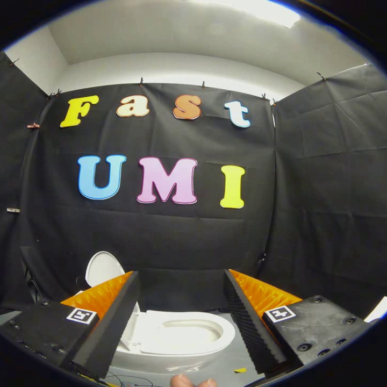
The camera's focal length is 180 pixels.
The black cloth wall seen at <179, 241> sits 98.2cm from the camera.
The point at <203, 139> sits 111.2cm from the camera.
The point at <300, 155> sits 101.1cm from the camera.
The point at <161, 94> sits 111.9cm from the camera.
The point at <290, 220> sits 101.8cm from the camera.
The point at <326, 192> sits 79.8cm from the camera.
